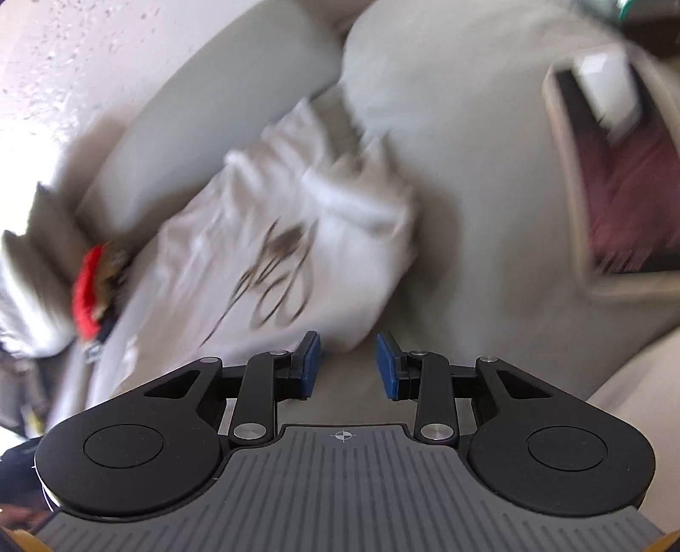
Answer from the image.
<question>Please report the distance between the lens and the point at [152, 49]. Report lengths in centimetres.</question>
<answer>The camera is 50.8 centimetres from the point at [152, 49].</answer>
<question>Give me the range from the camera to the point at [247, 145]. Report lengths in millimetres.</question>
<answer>589 millimetres or so.</answer>
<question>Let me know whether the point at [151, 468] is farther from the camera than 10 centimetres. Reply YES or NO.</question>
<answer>NO.</answer>
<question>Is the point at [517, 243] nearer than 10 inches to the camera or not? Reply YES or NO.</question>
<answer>YES.</answer>
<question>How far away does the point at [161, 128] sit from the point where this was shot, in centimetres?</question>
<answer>The camera is 58.4 centimetres from the point at [161, 128].</answer>
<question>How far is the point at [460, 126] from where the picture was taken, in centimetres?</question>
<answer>Somewhere near 21.2 centimetres.</answer>
